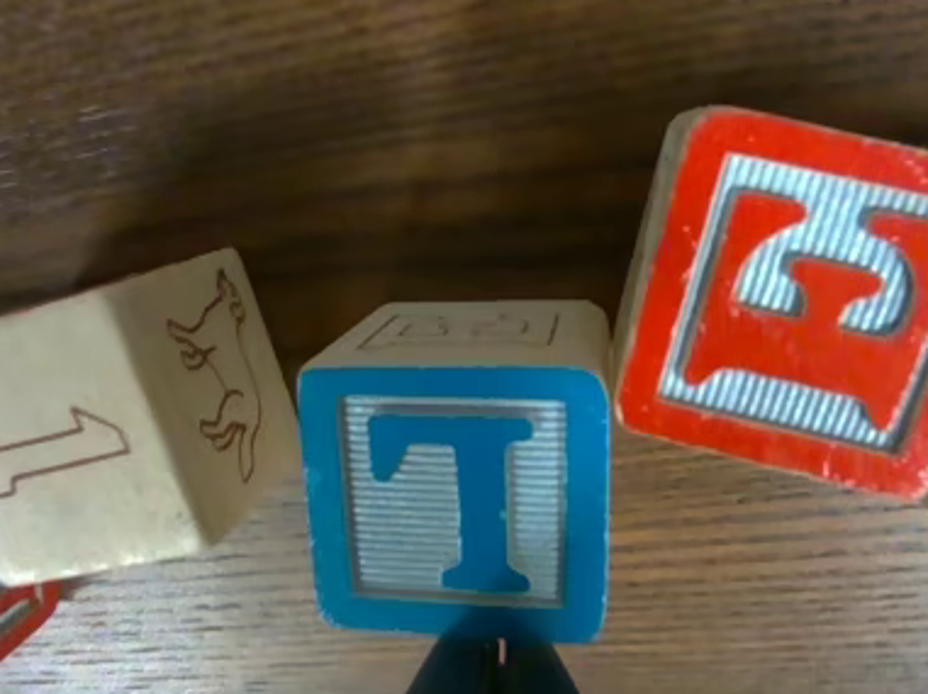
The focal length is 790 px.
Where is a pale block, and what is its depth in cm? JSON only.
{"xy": [98, 403], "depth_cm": 8.3}
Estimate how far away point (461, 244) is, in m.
0.104
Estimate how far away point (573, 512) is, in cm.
7.8
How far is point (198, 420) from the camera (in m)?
0.089
